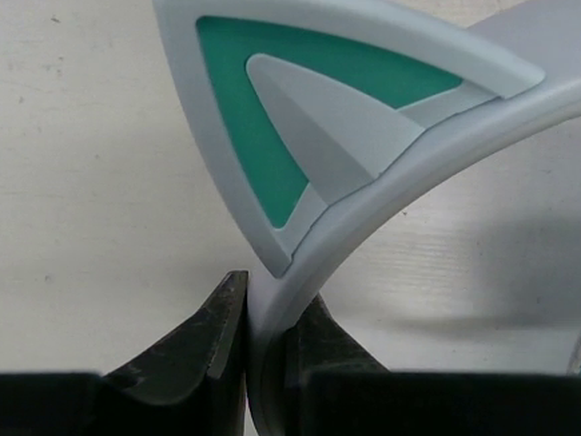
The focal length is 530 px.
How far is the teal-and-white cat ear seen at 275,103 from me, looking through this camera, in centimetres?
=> 7.7
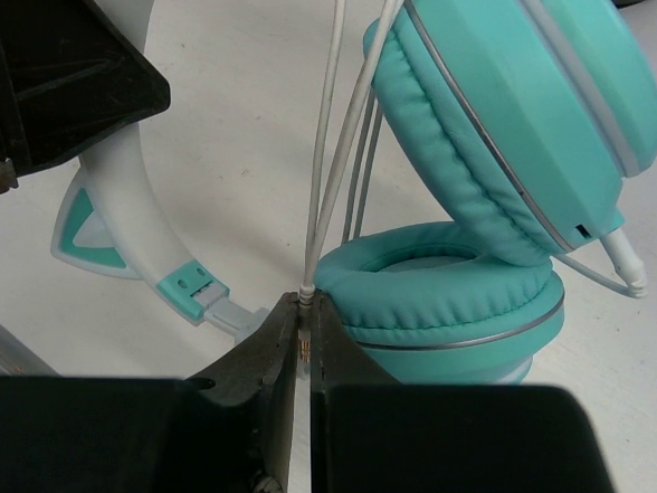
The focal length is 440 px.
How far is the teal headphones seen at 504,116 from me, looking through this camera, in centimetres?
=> 10.6
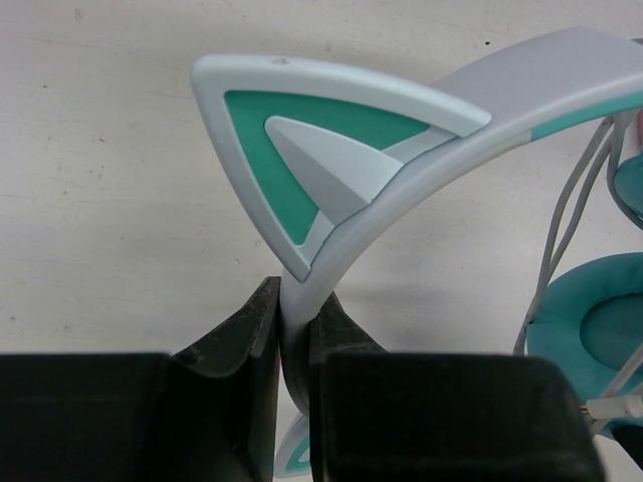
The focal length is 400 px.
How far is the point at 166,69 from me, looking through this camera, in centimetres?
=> 26.7
